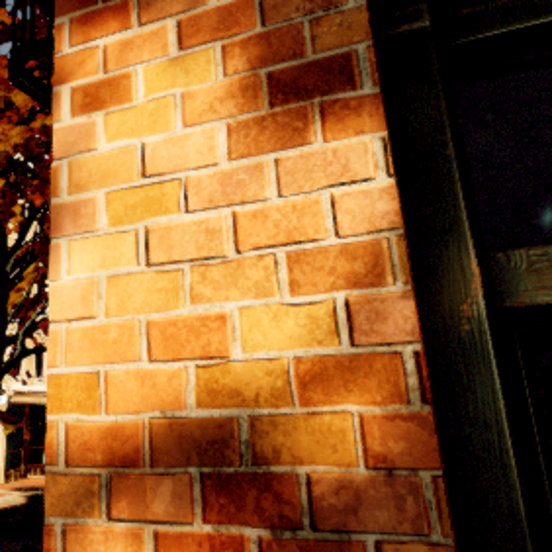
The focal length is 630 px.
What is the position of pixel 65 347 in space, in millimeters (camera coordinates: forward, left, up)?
(1439, 500, -167)

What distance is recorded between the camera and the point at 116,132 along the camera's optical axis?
151 centimetres

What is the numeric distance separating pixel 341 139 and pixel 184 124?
14.7 inches

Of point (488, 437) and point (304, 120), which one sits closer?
point (488, 437)

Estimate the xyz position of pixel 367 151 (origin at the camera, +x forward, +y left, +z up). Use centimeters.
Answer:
(134, -18, 26)

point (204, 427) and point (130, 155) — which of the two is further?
point (130, 155)

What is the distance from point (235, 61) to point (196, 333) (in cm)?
64

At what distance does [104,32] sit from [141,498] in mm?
1156

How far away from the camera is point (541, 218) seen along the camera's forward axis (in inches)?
172

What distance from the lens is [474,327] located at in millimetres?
1325

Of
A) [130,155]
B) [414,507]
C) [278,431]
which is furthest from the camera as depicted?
[130,155]

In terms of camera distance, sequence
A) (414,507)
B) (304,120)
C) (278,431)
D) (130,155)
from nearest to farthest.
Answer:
(414,507) → (278,431) → (304,120) → (130,155)

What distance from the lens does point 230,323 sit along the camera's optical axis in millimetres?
1347

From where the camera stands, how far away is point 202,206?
141 centimetres

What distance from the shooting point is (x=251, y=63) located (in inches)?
56.7

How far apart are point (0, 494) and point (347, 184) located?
22639mm

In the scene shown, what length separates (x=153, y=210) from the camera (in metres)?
1.44

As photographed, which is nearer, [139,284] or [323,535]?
[323,535]

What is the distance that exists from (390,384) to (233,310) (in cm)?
33

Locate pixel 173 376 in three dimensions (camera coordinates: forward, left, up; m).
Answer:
(1.36, 0.23, -0.21)

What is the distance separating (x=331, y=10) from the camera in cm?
141

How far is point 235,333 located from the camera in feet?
4.39

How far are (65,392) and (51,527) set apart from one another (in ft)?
0.94
